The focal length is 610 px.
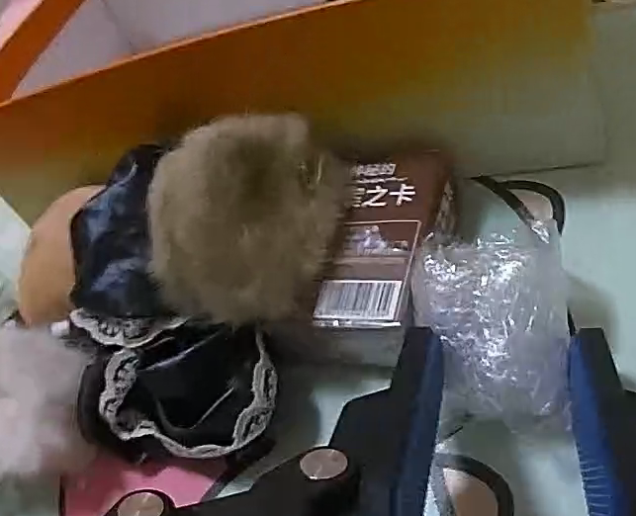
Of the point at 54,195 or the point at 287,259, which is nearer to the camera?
the point at 287,259

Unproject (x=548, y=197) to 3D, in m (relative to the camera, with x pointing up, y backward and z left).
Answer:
(0.016, -0.158, -0.063)

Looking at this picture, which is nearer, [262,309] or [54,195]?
[262,309]

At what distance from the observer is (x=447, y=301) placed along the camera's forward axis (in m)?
0.12

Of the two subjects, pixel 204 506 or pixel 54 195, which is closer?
pixel 204 506

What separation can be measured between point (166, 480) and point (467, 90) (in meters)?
0.13

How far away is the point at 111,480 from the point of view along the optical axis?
16.3cm

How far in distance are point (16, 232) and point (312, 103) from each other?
7.29 inches

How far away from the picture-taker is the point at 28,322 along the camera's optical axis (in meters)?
0.19

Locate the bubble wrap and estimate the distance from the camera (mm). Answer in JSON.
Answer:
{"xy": [499, 313], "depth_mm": 116}

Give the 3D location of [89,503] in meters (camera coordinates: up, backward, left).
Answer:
(-0.072, -0.162, 0.072)

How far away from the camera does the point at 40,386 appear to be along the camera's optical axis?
15.3 centimetres

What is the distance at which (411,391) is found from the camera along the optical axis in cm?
9.9

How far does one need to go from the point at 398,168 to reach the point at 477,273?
1.80 inches

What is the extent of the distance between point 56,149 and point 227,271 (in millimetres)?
105

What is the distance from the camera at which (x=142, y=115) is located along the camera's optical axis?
17.4 cm

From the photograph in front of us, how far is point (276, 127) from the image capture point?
14.5cm

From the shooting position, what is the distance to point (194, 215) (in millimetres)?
130
